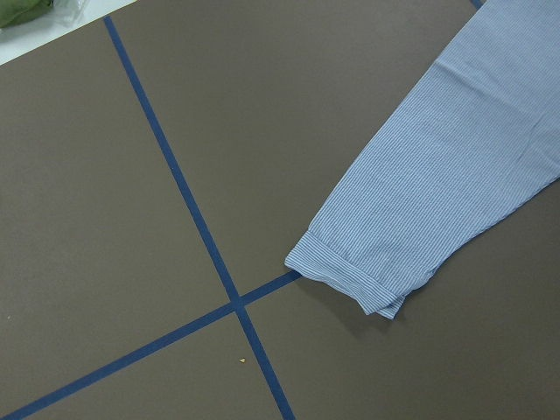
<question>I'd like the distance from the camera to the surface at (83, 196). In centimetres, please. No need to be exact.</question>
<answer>Around 45 centimetres.</answer>
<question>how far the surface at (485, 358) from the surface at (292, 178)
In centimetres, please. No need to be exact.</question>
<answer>Around 25 centimetres.</answer>
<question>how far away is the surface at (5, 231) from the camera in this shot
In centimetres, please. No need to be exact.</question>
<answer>Around 44 centimetres.</answer>
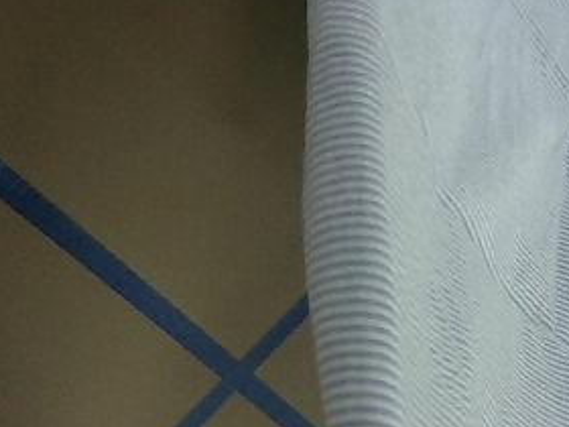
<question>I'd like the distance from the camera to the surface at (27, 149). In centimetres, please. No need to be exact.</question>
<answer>Around 32 centimetres.</answer>
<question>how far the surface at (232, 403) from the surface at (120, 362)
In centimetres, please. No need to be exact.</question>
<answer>Around 6 centimetres.</answer>
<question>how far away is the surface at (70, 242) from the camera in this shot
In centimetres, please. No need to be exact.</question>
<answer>Around 34 centimetres.</answer>
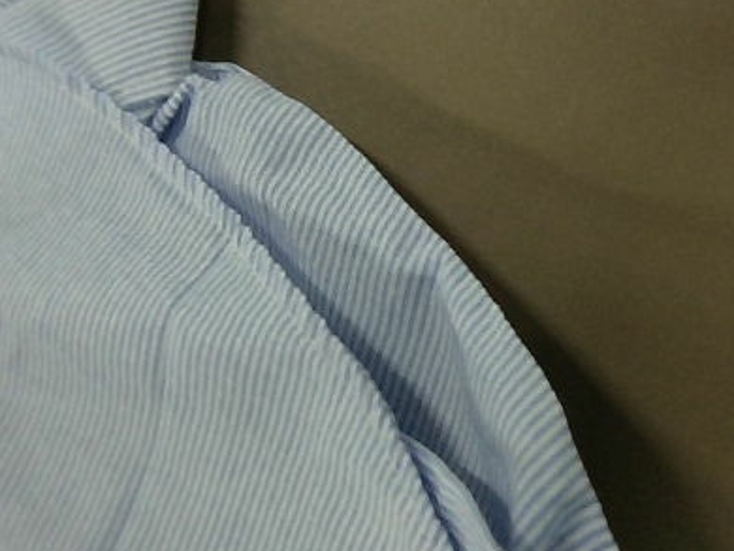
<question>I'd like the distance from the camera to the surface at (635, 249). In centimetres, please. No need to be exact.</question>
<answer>Around 20 centimetres.</answer>
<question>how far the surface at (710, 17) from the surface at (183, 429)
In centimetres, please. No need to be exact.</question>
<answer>Around 16 centimetres.</answer>
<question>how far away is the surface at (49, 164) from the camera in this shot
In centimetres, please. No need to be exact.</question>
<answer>Around 25 centimetres.</answer>
